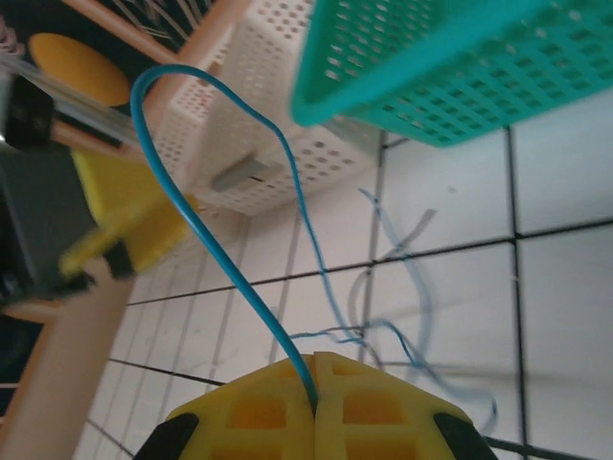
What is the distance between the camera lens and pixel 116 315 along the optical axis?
2.522 feet

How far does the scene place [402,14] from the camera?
0.283 m

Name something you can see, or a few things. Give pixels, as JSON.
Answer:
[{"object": "blue cable", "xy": [195, 215]}]

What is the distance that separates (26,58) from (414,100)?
84.0 centimetres

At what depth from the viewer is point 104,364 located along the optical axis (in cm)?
73.8

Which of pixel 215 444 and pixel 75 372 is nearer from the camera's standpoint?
pixel 215 444

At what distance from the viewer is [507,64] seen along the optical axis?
16.5 centimetres

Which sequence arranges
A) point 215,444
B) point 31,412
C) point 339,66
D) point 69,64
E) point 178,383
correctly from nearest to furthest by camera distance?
1. point 215,444
2. point 339,66
3. point 178,383
4. point 31,412
5. point 69,64

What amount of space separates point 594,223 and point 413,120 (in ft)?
0.335

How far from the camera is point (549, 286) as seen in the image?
179 millimetres

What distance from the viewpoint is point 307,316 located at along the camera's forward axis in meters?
0.306

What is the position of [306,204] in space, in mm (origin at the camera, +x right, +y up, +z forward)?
(0, 28, 366)

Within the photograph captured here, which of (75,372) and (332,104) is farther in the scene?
(75,372)

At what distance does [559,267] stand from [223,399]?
0.175 meters

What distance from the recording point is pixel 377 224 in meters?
0.283

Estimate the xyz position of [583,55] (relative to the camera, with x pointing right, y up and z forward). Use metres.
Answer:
(0.119, 0.077, 0.161)

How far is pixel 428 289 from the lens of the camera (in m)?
0.229

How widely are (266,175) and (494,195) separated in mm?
182
